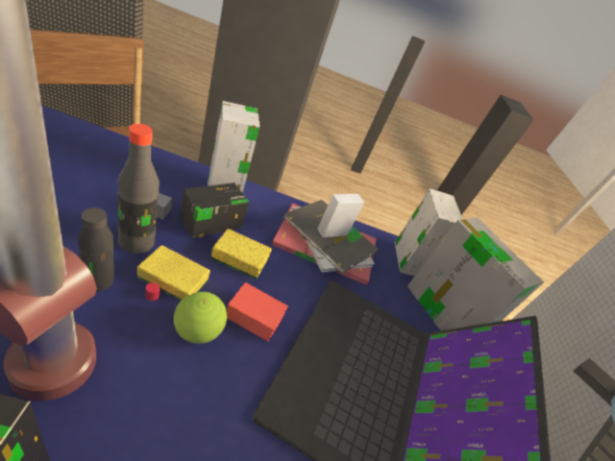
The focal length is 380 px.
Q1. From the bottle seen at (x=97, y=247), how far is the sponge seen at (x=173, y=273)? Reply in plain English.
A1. Approximately 0.130 meters.

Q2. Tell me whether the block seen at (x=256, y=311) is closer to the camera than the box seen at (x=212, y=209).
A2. Yes

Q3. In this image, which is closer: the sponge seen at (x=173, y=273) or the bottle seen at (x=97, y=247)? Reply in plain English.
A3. The bottle is closest.

